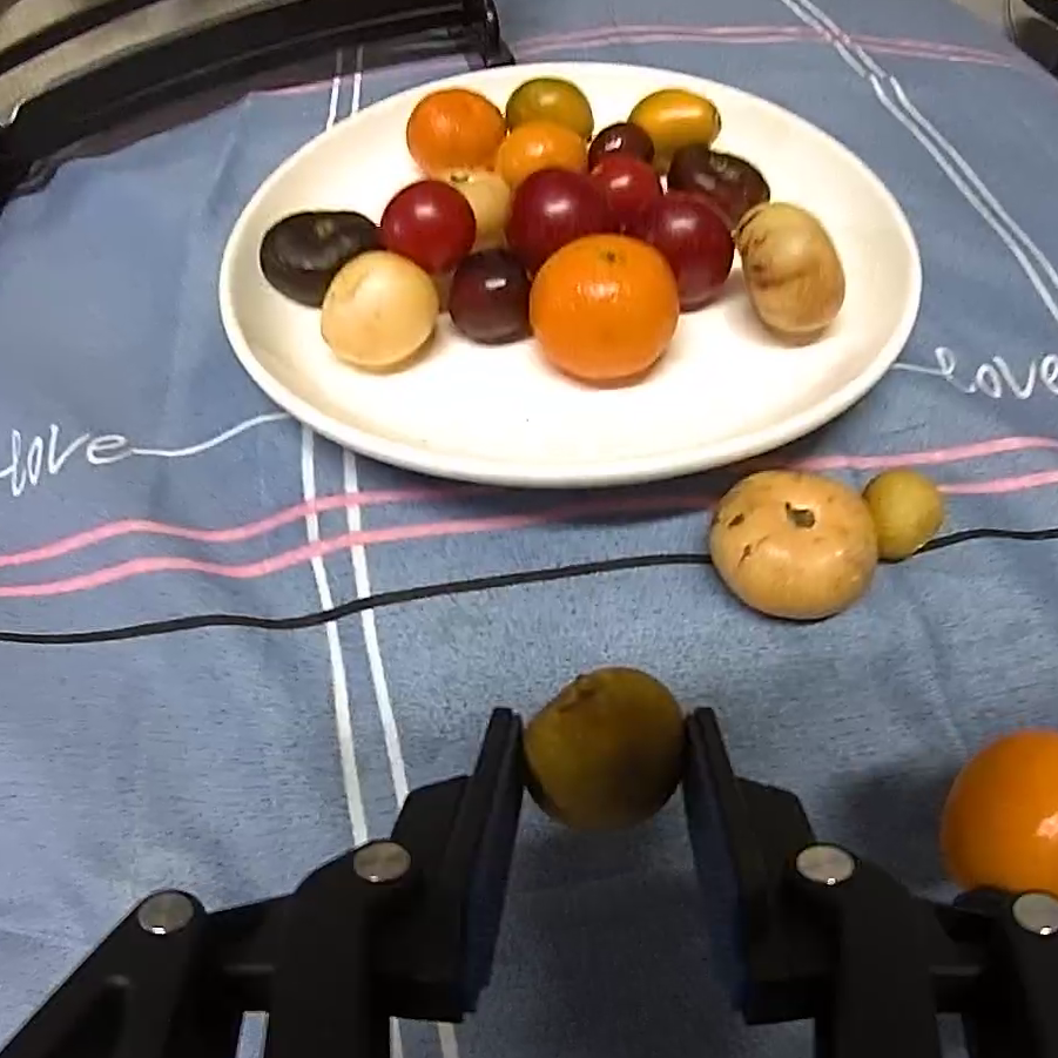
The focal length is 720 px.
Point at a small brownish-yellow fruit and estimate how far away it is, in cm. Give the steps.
Position in the image: (601, 749)
Edge pixels: (603, 667), (603, 829)
Span in pixels = 829 - 667 = 162 px
Actual span ~ 2.6 cm
Depth = focal length * actual span / span in pixels = 720 * 2.6 / 162 = 11.6 cm
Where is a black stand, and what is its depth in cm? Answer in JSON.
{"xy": [412, 12], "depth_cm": 33.0}
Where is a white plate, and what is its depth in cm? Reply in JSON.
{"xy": [478, 415], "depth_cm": 22.1}
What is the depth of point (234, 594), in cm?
19.4
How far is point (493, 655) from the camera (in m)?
0.189
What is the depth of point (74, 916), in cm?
14.3
